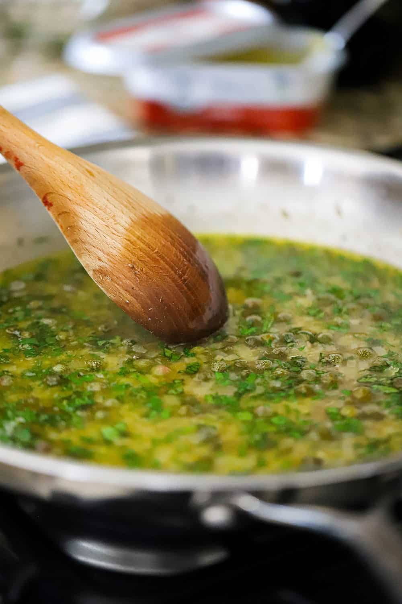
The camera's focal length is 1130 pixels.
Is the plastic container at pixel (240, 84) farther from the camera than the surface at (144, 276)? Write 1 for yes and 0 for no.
1
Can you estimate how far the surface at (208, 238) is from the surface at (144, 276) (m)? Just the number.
0.098
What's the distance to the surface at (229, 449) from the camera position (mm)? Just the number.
453
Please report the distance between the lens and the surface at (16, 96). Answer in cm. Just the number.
74.9
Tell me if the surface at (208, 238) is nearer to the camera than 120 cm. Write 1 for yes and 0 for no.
1
